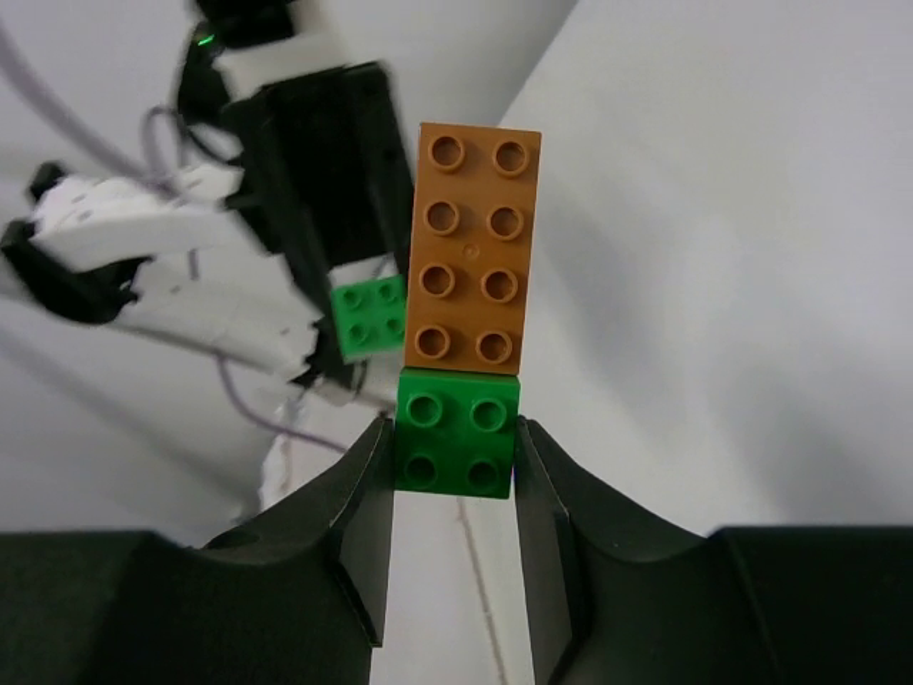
<question>If a robot cleared objects in order of distance from the camera, nearest first, would the small green brick at (x=368, y=307) be cleared before the orange-brown brick at (x=477, y=181)?</question>
<answer>No.</answer>
<question>When handing tools across in bottom-to-top image order, which of the small green brick at (x=368, y=307) or the orange-brown brick at (x=477, y=181) passes over last?</question>
<answer>The orange-brown brick.</answer>
<question>To focus on the orange-brown brick at (x=477, y=181) instead of the small green brick at (x=368, y=307), should a photographer set the lens nearer or farther?</question>
<answer>Nearer.</answer>
